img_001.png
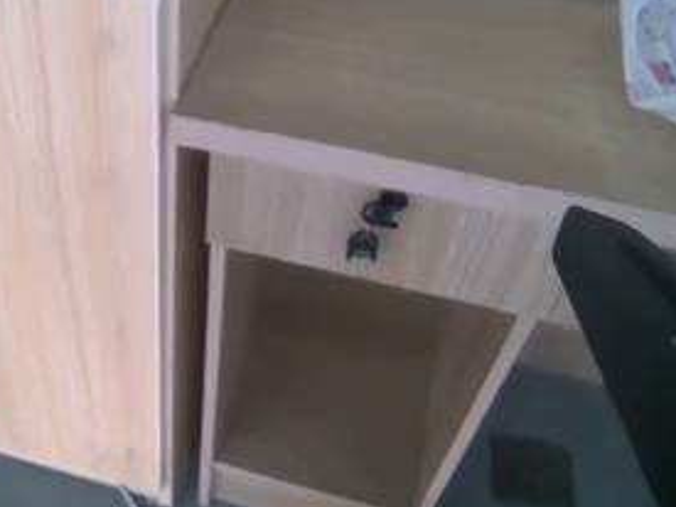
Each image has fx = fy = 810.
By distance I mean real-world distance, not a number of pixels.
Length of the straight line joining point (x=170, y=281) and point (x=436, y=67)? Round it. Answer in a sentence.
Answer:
The 3D distance between point (x=170, y=281) and point (x=436, y=67) comes to 0.28 m.
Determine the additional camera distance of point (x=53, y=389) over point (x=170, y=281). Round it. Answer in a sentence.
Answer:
The depth gap between point (x=170, y=281) and the farther point (x=53, y=389) is 0.14 m.
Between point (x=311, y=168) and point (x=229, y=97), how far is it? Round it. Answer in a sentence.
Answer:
From point (x=229, y=97) to point (x=311, y=168) it is 0.08 m.
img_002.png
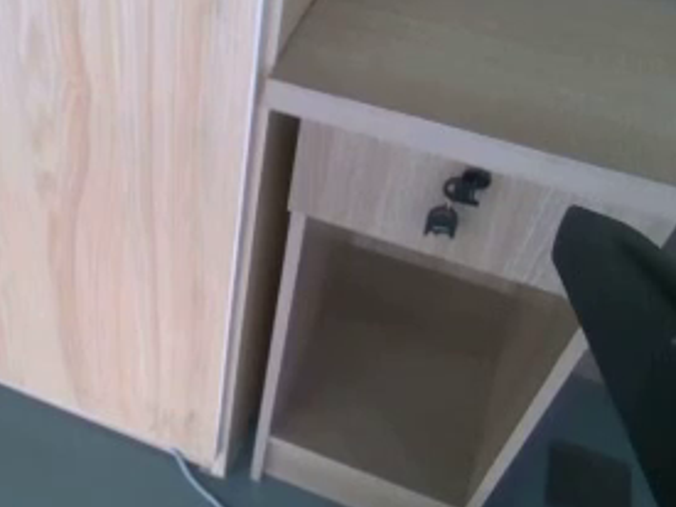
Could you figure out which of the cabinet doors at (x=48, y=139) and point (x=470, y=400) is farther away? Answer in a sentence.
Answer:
Comparing how far the cabinet doors at (x=48, y=139) and point (x=470, y=400) are from the camera, the farther is point (x=470, y=400).
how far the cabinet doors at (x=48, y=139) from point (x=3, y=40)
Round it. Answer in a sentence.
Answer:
The distance separating the cabinet doors at (x=48, y=139) and point (x=3, y=40) is roughly 0.10 m.
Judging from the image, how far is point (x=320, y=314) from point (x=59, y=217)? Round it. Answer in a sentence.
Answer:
In the real scene, point (x=320, y=314) and point (x=59, y=217) are separated by 0.45 m, point to point.
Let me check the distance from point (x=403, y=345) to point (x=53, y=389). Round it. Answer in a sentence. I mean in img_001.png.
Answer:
The segment joining point (x=403, y=345) and point (x=53, y=389) has a length of 0.49 m.
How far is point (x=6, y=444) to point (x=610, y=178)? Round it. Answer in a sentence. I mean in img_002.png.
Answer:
The vector from point (x=6, y=444) to point (x=610, y=178) has a length of 0.83 m.
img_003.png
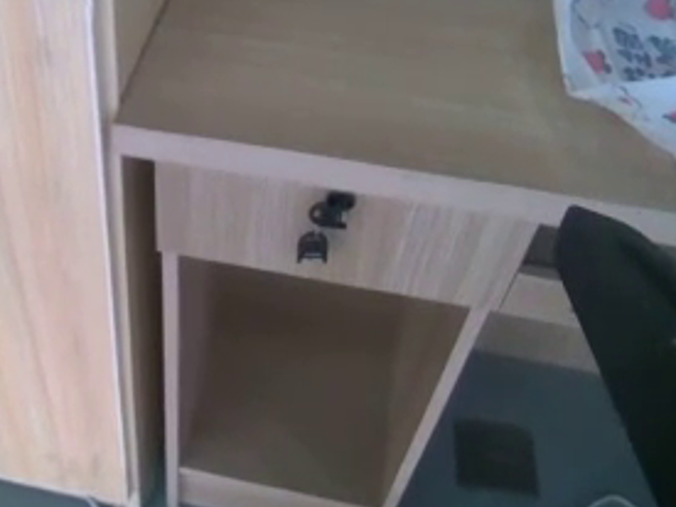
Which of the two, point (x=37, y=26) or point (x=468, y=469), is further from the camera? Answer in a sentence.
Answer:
Comparing how far point (x=37, y=26) and point (x=468, y=469) are from the camera, the farther is point (x=468, y=469).
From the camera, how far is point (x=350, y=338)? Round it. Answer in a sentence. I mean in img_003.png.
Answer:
The distance between the camera and point (x=350, y=338) comes out to 1.11 m.
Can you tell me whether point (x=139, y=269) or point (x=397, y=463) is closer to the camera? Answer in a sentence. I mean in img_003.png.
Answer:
Depth-wise, of point (x=139, y=269) and point (x=397, y=463), the nearer is point (x=139, y=269).
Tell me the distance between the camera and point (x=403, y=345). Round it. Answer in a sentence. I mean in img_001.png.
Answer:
The picture puts point (x=403, y=345) at a depth of 1.12 m.
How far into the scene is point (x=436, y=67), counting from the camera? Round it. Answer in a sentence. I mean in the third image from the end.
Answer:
Point (x=436, y=67) appears at a camera distance of 0.65 m.
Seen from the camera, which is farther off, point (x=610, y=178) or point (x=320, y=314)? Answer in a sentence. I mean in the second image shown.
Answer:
Of the pair point (x=610, y=178) and point (x=320, y=314), the one farther out is point (x=320, y=314).
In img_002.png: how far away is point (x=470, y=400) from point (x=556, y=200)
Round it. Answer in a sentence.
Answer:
Point (x=556, y=200) and point (x=470, y=400) sit about 0.51 m from each other.
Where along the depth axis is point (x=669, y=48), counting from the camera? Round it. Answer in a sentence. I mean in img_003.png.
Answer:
The depth of point (x=669, y=48) is 0.70 m.
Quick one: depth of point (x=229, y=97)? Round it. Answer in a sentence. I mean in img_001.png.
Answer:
Along the camera's viewing axis, point (x=229, y=97) is 0.59 m out.
